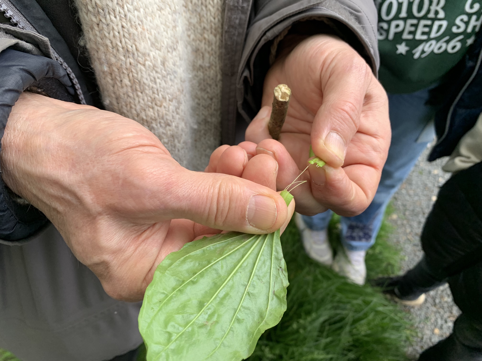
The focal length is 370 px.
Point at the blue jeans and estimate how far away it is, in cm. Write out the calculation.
Pixel: (394, 169)
Edges: (344, 245), (428, 88)
Size in the image = √((428 − 344)² + (245 − 88)²) = 178 px
Actual size ≈ 55.4 cm
Depth = focal length × actual size ÷ size in the image = 370 × 55.4 ÷ 178 = 115.2 cm
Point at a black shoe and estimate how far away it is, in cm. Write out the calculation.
Pixel: (394, 291)
Edges: (371, 279), (421, 303)
Size in the image = √((421 − 371)² + (303 − 279)²) = 55 px
Actual size ≈ 20.8 cm
Depth = focal length × actual size ÷ size in the image = 370 × 20.8 ÷ 55 = 139.9 cm
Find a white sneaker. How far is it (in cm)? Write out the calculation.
Pixel: (315, 242)
Edges: (295, 214), (330, 264)
Size in the image = √((330 − 295)² + (264 − 214)²) = 61 px
Actual size ≈ 23.9 cm
Depth = focal length × actual size ÷ size in the image = 370 × 23.9 ÷ 61 = 145.0 cm
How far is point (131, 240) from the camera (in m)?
0.619
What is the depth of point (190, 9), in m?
0.735
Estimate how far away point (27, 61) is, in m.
0.571
